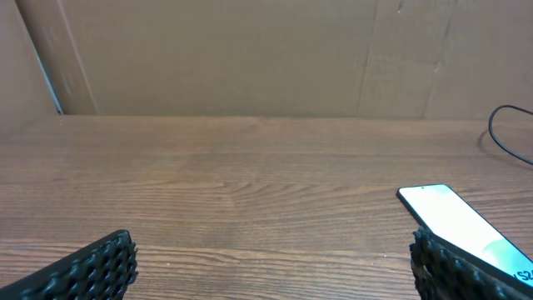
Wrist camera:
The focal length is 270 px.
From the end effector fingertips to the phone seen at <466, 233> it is 315 millimeters.
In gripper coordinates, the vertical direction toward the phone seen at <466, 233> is down.
